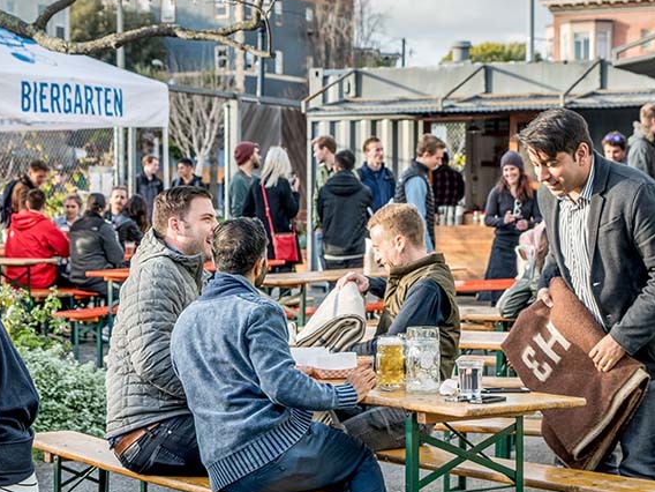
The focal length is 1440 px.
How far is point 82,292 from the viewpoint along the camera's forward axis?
1228 cm

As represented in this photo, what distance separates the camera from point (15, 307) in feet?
30.2

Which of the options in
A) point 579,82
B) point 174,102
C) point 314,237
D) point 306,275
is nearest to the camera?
point 306,275

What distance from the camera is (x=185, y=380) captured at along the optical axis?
5.02 m

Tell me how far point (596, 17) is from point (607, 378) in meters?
61.9

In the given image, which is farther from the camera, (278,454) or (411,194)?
(411,194)

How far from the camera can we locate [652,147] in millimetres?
12244

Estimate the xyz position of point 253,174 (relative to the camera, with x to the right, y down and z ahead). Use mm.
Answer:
(-757, -721, 14613)

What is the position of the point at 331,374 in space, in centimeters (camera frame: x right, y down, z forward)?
(1, 45, 502)

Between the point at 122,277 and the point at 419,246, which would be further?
the point at 122,277

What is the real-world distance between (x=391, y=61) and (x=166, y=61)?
9715mm

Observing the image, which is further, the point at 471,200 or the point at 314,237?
the point at 471,200

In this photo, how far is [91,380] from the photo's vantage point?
8.85 m

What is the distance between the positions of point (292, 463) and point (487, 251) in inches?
526

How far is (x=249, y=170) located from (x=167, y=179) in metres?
4.91

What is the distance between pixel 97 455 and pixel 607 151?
7963 millimetres

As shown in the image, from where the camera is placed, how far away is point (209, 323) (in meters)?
4.96

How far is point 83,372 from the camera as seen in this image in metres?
8.95

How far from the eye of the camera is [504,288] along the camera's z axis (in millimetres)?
11996

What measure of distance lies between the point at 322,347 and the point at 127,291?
2.56 ft

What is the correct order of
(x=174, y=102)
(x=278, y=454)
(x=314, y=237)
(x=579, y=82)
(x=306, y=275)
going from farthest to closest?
(x=174, y=102)
(x=579, y=82)
(x=314, y=237)
(x=306, y=275)
(x=278, y=454)

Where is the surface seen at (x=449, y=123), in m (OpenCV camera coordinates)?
(2.01, -2.03, 23.95)

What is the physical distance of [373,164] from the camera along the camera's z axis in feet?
47.4
